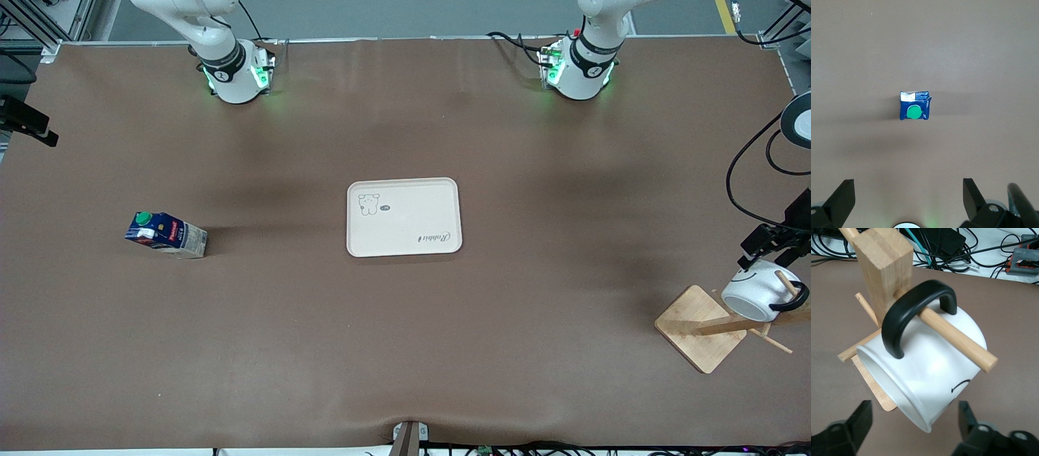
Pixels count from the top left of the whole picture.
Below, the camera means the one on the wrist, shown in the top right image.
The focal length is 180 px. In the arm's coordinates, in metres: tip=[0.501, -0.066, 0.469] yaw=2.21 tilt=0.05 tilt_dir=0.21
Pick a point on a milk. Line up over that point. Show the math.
Milk: at (914, 106)
Going straight down, the gripper lands at: (919, 110)
Error right in the picture ~ -0.006 m
Error up in the picture ~ 0.038 m
Picture right, in the arm's axes = (cos(yaw), sin(yaw)) = (cos(2.21), sin(2.21)) = (-0.597, 0.803)
Picture up, in the arm's axes = (-sin(yaw), cos(yaw)) = (-0.803, -0.597)
Move = error right * picture right + error up * picture up = -0.006 * (-0.597, 0.803) + 0.038 * (-0.803, -0.597) = (-0.027, -0.028) m
Target = tip + move = (0.501, -0.066) + (-0.027, -0.028) = (0.474, -0.094) m
Length of the move = sqrt((-0.027)**2 + (-0.028)**2) = 0.039 m
Lined up before the move (within 0.02 m)? 0.039 >= 0.02, so no
